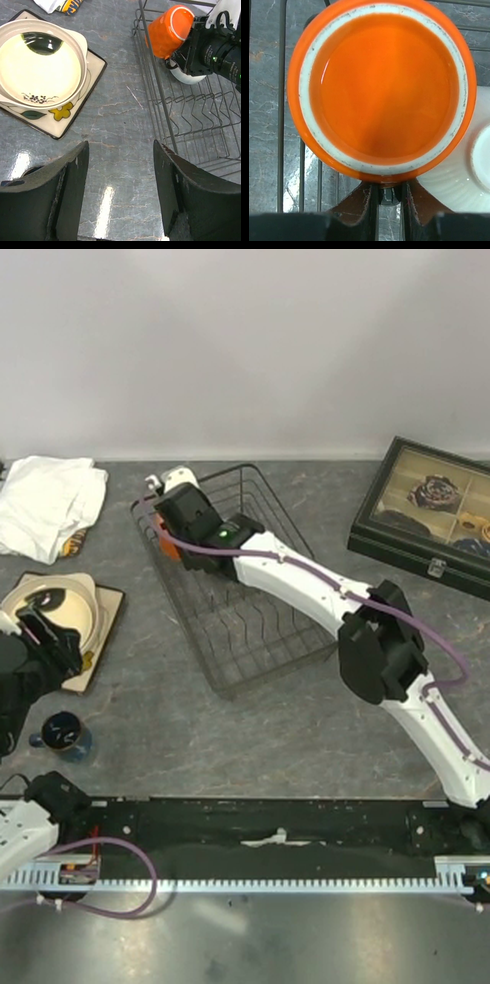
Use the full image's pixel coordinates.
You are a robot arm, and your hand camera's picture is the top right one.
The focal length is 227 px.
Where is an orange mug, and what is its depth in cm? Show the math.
Position in the image: (381, 90)
Endpoints: (287, 91), (475, 91)
Apparent size = 475 - 287 = 188 px
True size ≈ 7.7 cm
Depth = focal length * true size / apparent size = 227 * 7.7 / 188 = 9.3 cm
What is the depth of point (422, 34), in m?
0.091
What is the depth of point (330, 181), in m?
0.227
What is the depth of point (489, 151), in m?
0.150
